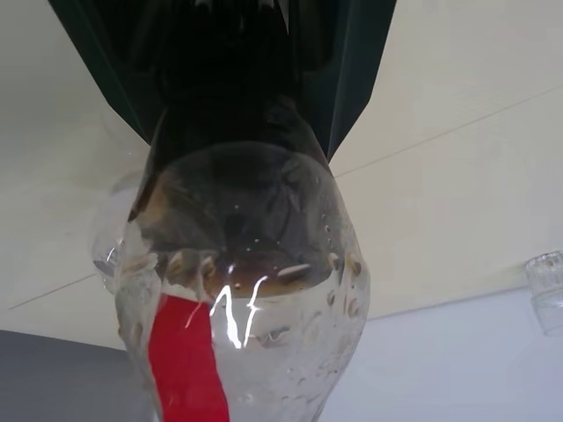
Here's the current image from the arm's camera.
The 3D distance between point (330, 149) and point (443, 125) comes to 6.5 in.
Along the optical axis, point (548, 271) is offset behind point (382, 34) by 12.7 in.
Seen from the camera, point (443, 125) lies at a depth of 8.2 in.
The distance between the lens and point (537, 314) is 15.9 in.
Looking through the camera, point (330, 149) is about 2.9 in away.
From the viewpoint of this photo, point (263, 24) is 2.6 in away.
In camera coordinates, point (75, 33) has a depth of 2.3 in.
